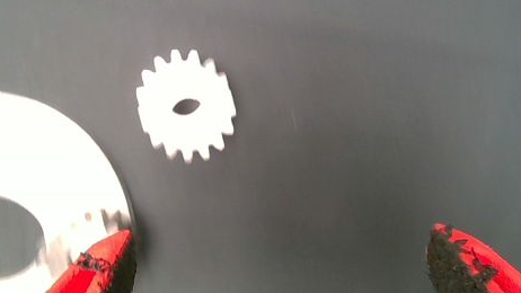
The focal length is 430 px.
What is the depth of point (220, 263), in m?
0.23
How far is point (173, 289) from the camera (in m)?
0.23
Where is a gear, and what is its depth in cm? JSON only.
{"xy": [178, 81], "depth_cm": 21.9}
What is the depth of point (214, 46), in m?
0.22
